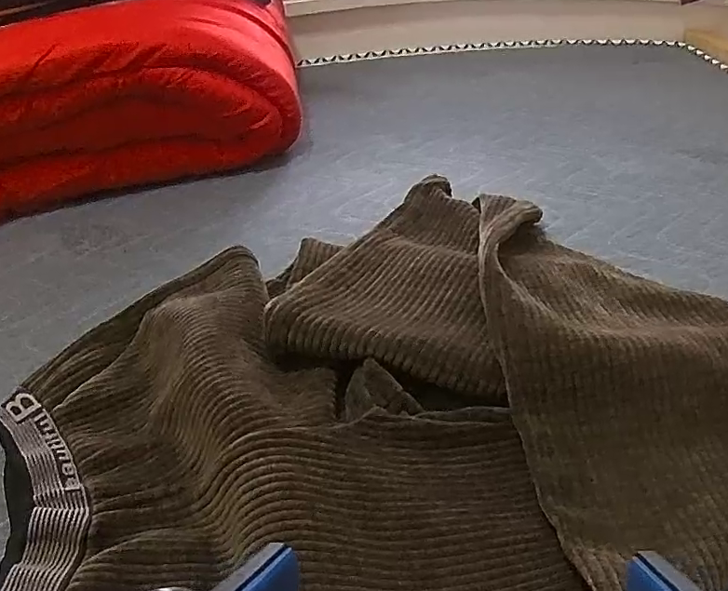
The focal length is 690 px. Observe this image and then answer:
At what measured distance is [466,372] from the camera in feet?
1.446

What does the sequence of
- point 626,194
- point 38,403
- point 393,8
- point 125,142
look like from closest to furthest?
point 38,403 → point 626,194 → point 125,142 → point 393,8

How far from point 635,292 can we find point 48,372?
0.464 metres

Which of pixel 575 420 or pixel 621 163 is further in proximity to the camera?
pixel 621 163

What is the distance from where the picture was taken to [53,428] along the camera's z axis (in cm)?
47.2

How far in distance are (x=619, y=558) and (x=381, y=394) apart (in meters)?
0.185

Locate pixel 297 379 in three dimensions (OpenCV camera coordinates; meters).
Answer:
(-0.045, 0.055, 0.465)

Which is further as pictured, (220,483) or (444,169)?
(444,169)

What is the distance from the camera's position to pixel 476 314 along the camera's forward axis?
1.599ft

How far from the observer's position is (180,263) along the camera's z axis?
709mm

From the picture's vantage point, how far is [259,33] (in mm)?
930

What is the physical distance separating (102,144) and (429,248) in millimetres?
526

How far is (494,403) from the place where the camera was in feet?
1.437

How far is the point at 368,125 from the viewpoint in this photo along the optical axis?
1.015 metres

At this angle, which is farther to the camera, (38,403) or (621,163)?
(621,163)

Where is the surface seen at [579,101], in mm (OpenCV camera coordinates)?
(329, -313, 1034)

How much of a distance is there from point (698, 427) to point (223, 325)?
13.02 inches

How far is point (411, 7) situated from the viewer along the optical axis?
4.367ft

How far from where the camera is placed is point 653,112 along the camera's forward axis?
0.970m

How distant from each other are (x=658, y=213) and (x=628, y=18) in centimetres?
85.5

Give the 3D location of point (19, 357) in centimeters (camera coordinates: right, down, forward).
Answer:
(-33.1, 4.8, 60.4)

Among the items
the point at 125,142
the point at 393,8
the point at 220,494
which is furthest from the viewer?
the point at 393,8

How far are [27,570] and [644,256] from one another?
56.8 centimetres
